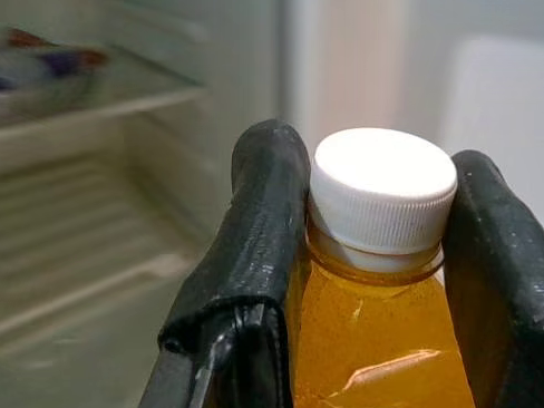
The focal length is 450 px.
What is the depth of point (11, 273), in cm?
40.0
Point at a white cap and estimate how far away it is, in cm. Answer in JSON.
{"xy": [384, 184], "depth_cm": 7.7}
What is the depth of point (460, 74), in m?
0.251
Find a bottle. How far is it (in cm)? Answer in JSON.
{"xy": [378, 366], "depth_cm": 9.3}
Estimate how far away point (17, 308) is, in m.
0.367
